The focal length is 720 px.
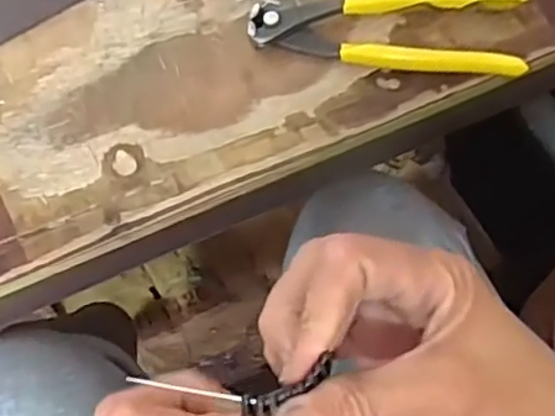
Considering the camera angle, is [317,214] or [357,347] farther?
[317,214]

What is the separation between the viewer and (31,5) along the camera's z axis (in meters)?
0.478

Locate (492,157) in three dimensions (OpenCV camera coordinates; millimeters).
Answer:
(353, -80, 1186)

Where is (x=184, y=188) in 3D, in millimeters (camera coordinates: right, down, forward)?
(-54, -10, 422)

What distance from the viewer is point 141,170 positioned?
43.0 centimetres

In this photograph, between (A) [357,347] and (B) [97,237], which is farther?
(B) [97,237]

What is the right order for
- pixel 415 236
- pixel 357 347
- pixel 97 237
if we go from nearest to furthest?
pixel 357 347
pixel 97 237
pixel 415 236

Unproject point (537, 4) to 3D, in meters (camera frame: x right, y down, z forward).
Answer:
(0.159, -0.123, 0.452)

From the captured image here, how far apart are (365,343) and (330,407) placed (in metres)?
0.064

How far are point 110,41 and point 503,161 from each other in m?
0.853

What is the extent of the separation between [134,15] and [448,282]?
31.7cm

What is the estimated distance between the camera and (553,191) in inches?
45.03

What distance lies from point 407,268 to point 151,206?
21.6cm

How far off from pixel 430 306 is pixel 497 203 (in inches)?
39.00

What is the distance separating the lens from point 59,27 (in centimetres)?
48.0

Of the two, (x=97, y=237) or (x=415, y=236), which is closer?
(x=97, y=237)

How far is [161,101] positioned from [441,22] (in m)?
0.178

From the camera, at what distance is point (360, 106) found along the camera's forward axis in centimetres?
43.5

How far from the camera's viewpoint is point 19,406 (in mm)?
419

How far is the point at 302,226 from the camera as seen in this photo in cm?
54.7

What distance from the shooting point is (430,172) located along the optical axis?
113.3 cm

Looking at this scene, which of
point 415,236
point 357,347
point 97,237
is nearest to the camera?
point 357,347

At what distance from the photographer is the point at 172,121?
1.462 feet
